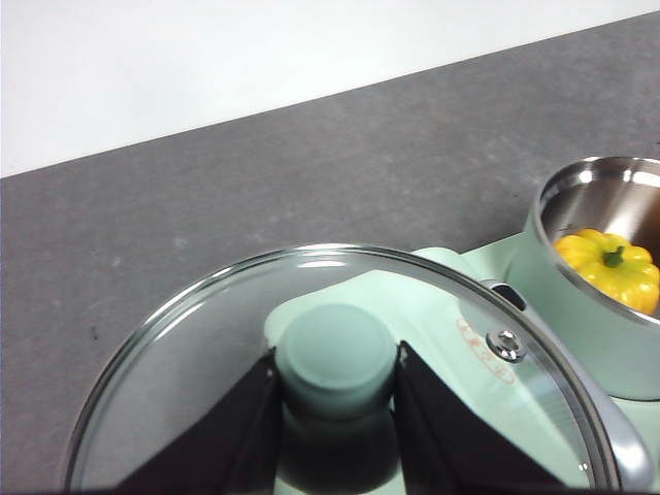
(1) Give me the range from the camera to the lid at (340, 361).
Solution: about 3.9 inches
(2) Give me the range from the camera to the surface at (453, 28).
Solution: about 27.4 inches
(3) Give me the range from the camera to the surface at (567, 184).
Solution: about 13.7 inches
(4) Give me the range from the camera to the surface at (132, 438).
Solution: about 5.6 inches
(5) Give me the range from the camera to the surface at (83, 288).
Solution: about 17.9 inches
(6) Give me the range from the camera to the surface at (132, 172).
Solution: about 22.5 inches
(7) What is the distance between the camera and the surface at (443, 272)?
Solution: about 7.2 inches
